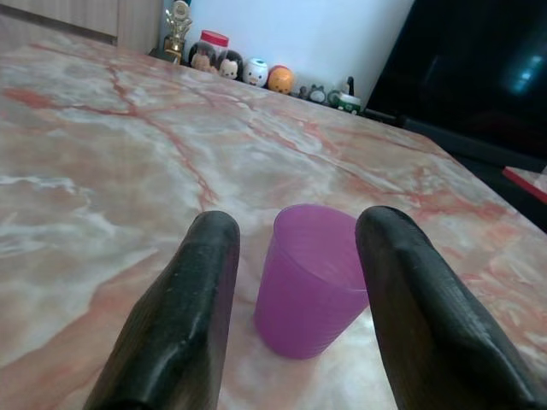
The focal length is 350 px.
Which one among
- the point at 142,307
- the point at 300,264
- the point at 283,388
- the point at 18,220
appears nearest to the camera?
the point at 142,307

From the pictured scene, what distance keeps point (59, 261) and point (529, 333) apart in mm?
407

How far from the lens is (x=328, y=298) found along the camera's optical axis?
0.176 meters

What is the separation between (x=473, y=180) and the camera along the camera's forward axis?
27.69 inches

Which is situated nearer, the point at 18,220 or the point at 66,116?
the point at 18,220

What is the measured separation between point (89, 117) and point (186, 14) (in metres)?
0.983

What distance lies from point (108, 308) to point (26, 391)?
57 millimetres

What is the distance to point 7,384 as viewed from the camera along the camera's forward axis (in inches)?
6.54

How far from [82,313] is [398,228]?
19.9 cm

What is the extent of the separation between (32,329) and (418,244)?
0.694ft

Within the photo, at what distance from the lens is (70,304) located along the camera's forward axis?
0.688ft

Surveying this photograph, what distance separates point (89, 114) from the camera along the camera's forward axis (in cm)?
42.8

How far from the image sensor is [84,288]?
0.728ft

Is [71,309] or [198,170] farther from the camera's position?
[198,170]

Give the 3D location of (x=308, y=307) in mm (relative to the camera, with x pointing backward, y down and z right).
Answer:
(-184, 55, 17)

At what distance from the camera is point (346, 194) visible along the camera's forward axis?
0.457m

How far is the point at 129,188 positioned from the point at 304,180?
8.59 inches

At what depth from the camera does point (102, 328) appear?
0.666ft

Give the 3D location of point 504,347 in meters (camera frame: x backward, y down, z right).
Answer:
(-0.060, 0.025, 0.040)

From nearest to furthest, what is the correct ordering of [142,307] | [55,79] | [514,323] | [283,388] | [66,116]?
[142,307]
[283,388]
[514,323]
[66,116]
[55,79]

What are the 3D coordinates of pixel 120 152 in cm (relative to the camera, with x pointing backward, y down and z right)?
(-37.4, -5.6, -17.0)

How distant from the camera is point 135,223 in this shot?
0.287 m
